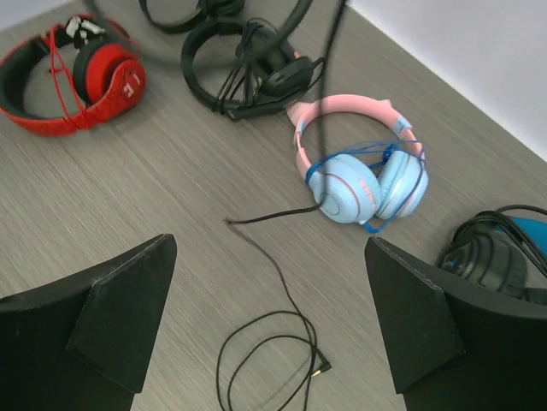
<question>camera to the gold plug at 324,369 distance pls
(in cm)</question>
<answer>~37.7 cm</answer>
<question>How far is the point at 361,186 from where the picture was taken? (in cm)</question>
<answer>~38.8 cm</answer>
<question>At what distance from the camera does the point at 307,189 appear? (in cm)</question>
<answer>~46.3 cm</answer>
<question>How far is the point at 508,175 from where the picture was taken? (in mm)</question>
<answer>~511 mm</answer>
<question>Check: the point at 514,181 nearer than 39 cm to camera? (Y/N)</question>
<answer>N</answer>
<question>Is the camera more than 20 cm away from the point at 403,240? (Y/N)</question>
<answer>Y</answer>
